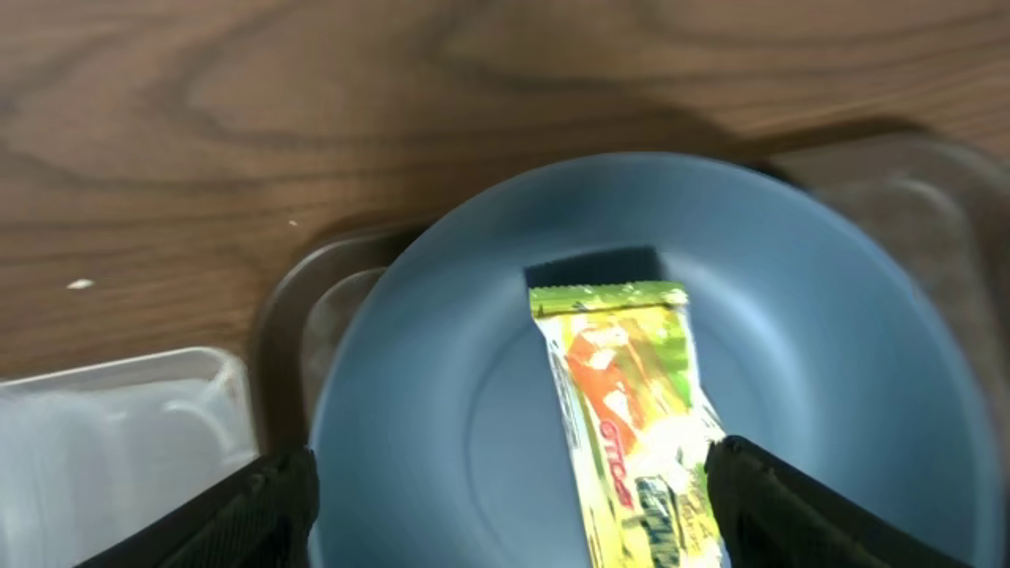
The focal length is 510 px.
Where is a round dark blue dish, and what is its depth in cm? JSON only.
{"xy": [840, 381], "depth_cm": 17.9}
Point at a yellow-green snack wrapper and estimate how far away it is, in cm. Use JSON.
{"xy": [643, 428], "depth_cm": 17.6}
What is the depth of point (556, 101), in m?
0.212
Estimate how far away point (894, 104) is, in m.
0.208
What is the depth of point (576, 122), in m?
0.211
